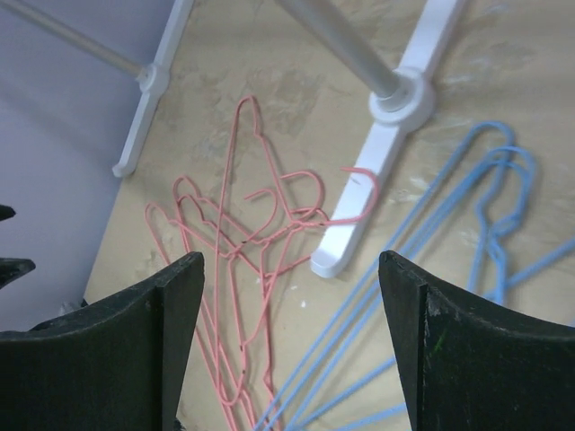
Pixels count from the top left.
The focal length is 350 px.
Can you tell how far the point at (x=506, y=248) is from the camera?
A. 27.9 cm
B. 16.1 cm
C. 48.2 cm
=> A. 27.9 cm
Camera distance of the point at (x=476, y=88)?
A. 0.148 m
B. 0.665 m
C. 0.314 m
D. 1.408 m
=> C. 0.314 m
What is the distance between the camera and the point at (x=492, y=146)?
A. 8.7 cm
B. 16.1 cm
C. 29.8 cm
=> C. 29.8 cm
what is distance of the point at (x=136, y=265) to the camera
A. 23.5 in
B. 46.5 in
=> A. 23.5 in
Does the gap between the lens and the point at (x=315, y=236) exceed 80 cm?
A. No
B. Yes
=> A. No
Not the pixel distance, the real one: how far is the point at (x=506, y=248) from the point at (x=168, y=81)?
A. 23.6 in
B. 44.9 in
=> A. 23.6 in
